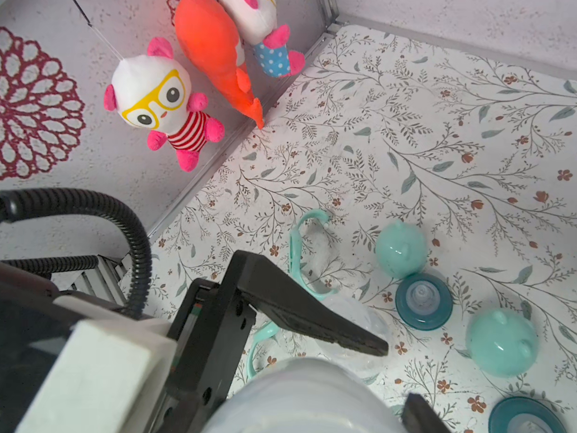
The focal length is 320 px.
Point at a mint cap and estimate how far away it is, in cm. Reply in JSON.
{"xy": [401, 250], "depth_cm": 39.9}
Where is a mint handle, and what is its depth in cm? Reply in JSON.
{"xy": [296, 251], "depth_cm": 44.1}
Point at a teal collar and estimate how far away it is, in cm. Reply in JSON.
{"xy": [424, 300], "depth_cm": 37.5}
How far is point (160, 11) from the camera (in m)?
0.534
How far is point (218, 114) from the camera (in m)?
0.636
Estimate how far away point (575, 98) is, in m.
0.448
